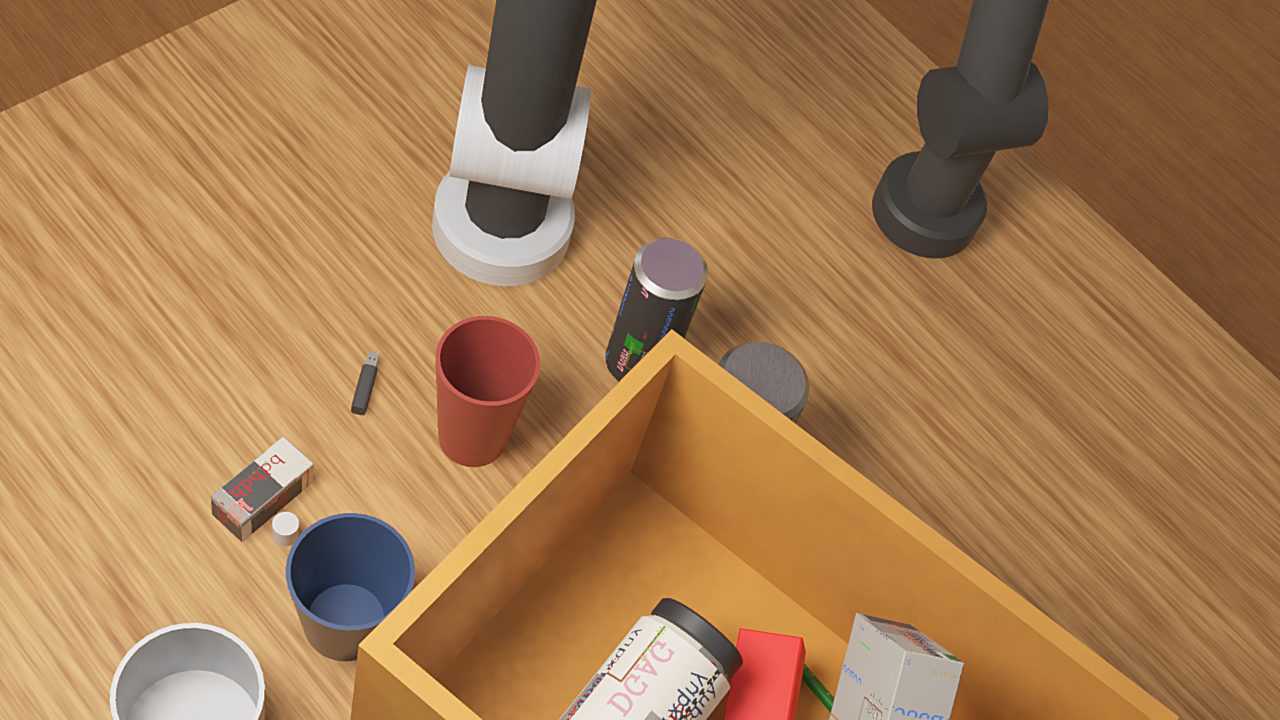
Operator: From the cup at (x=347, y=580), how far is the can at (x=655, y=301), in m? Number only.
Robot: 0.287
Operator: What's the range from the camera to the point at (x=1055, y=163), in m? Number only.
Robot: 2.390
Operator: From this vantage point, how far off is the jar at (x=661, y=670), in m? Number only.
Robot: 1.081
